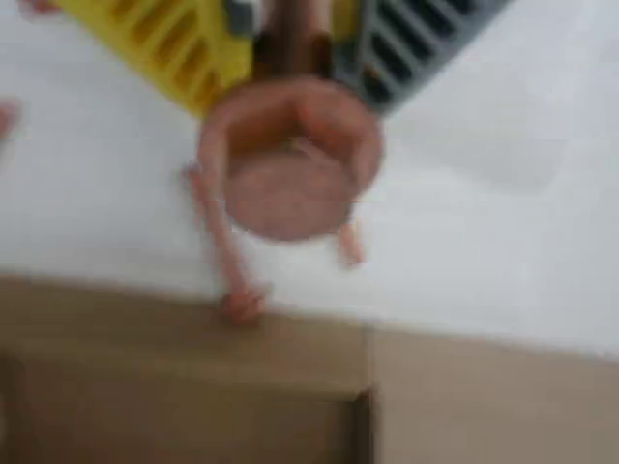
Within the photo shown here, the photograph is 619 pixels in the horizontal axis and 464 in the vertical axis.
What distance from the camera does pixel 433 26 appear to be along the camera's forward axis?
6.7 cm

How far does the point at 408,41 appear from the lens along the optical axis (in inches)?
2.78

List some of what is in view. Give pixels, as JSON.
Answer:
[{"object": "copper-coloured bolt", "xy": [291, 164]}]

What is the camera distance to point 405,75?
0.076 meters

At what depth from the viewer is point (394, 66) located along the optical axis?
7.6 centimetres
